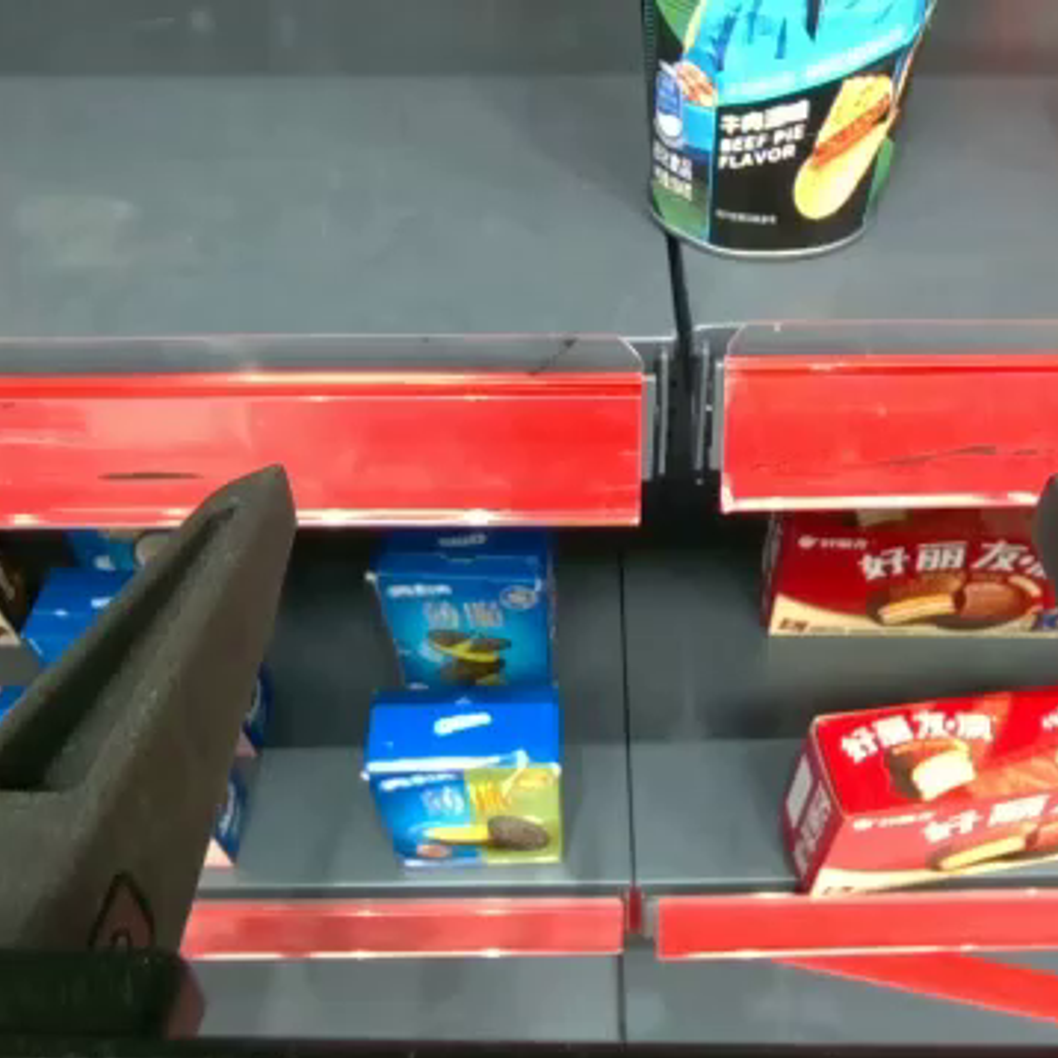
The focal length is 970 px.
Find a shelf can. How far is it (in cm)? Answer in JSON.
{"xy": [778, 72], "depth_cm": 21.9}
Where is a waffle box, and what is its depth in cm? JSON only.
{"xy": [956, 784], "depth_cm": 47.2}
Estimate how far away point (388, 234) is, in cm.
26.7
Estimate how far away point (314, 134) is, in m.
0.30
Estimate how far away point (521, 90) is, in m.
0.32
